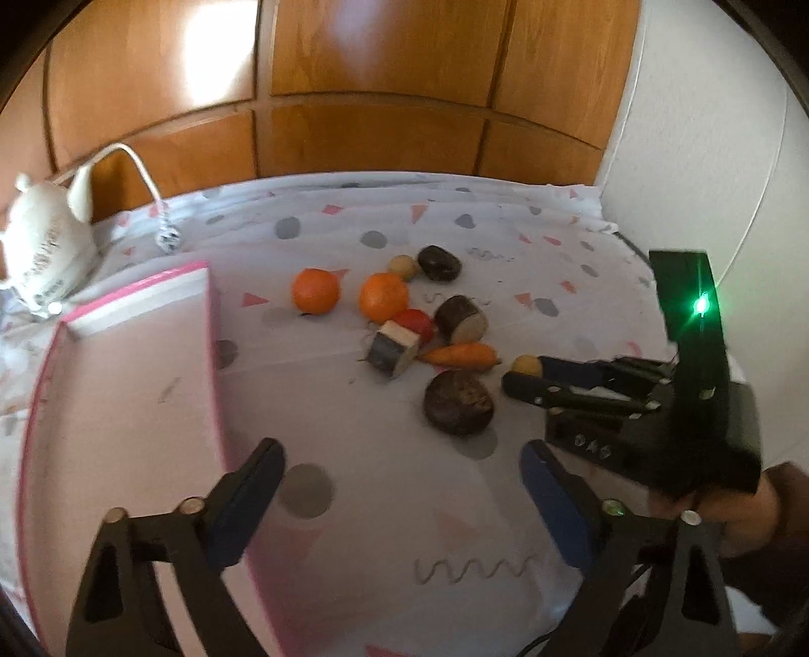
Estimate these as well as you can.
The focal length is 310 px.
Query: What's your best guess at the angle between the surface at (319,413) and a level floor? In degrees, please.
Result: 0
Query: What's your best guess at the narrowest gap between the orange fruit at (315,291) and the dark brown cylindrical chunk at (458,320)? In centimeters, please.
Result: 8
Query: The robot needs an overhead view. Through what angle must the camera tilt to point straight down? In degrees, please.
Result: 47
